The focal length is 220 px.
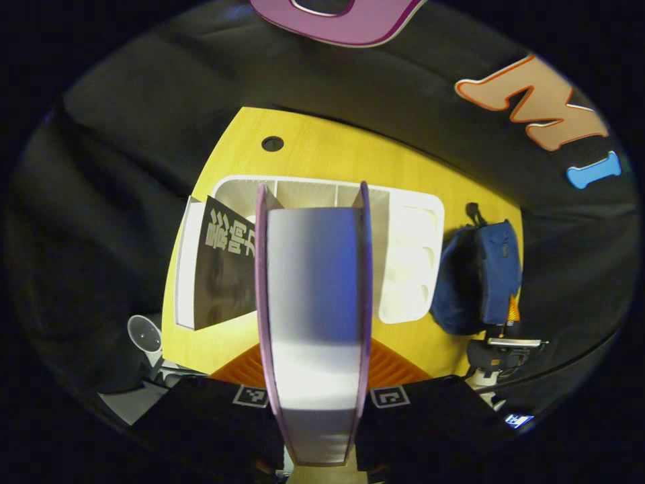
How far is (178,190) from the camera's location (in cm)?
65.0

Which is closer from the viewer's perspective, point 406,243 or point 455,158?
point 406,243

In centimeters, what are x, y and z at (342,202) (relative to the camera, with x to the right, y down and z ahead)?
(3.4, -7.5, 34.7)

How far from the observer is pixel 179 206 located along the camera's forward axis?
2.203 ft

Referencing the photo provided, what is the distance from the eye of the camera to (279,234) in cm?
7.9

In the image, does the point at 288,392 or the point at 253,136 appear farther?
the point at 253,136

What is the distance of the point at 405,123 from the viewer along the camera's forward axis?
400 millimetres

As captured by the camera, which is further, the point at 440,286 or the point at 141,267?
the point at 141,267

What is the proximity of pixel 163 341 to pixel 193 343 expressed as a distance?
0.084 meters

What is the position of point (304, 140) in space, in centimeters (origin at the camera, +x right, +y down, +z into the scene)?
(-4.6, -30.3, 50.5)

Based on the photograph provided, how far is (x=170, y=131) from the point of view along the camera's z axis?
38.7 cm

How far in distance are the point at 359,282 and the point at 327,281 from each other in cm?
1.1

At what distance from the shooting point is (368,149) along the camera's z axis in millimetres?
532

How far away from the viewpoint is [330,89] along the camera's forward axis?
335mm

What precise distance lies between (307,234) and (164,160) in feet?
2.244

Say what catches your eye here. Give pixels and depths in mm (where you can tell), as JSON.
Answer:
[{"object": "black-covered book", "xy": [226, 261]}, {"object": "yellow wooden table", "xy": [361, 150], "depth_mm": 527}, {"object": "white bookshelf", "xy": [408, 261], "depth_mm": 327}, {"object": "blue schoolbag", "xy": [482, 275]}]

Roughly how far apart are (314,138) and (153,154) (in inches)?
18.53

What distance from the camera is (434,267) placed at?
321mm
